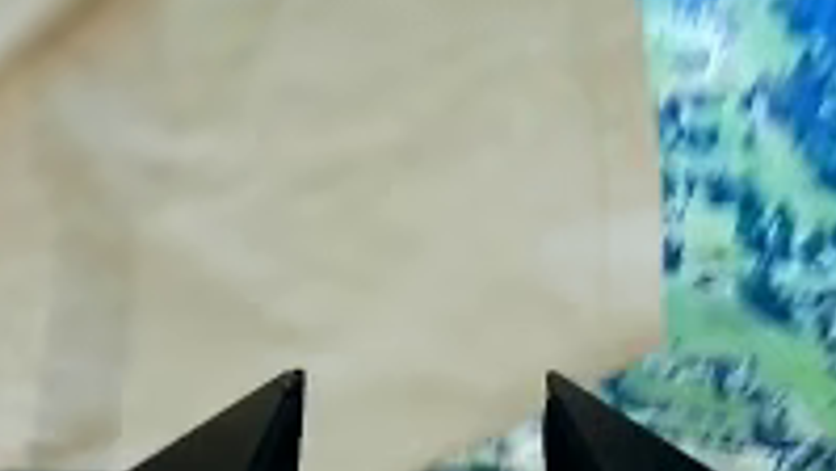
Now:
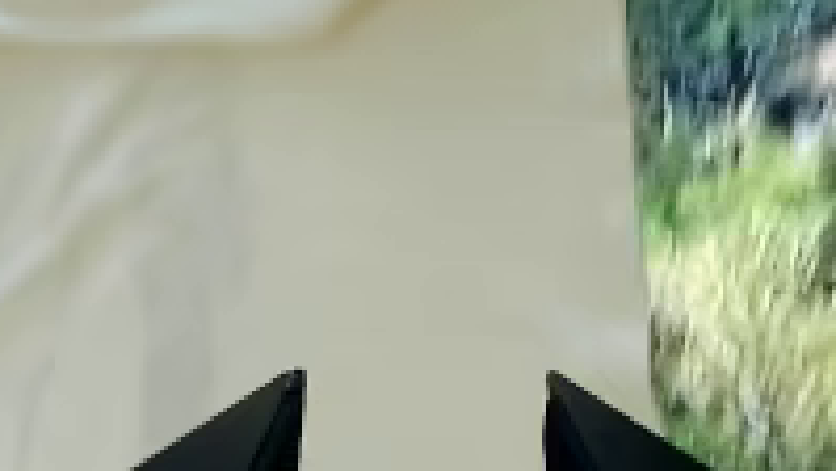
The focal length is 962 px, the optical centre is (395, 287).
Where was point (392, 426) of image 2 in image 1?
[347, 363]
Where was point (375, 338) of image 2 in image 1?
[336, 271]
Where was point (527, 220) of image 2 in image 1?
[514, 174]
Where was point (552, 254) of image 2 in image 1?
[536, 214]
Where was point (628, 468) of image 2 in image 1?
on the gripper
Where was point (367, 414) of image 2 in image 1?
[321, 347]
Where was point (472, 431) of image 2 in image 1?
[431, 379]
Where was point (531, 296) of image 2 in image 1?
[509, 254]
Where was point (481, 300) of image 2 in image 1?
[454, 250]
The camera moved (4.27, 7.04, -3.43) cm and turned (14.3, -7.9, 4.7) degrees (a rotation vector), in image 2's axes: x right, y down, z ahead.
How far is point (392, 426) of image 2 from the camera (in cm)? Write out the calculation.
Same point in image 1: (347, 363)
Lens distortion: small
Corrected for the turn = (347, 363) rotated by (-14.3, 7.9, -4.7) degrees = (499, 614)
Parallax in y = 614 - 426 = 188 px
Pixels from centre = 614 - 287 = 327 px
Depth = (focal length * move down - pixels from centre * move ahead) / parallax = (962 * 7.04 - 327 * (-3.43)) / 188 = (6772.48 - (-1121.61)) / 188 = 7894.09 / 188 = 42.0 cm
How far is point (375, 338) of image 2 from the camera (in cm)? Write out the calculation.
Same point in image 1: (336, 271)
Lens distortion: small
Corrected for the turn = (336, 271) rotated by (-14.3, 7.9, -4.7) degrees = (479, 515)
Parallax in y = 515 - 338 = 177 px
Pixels from centre = 515 - 287 = 228 px
Depth = (focal length * move down - pixels from centre * move ahead) / parallax = (962 * 7.04 - 228 * (-3.43)) / 177 = (6772.48 - (-782.04)) / 177 = 7554.52 / 177 = 42.7 cm
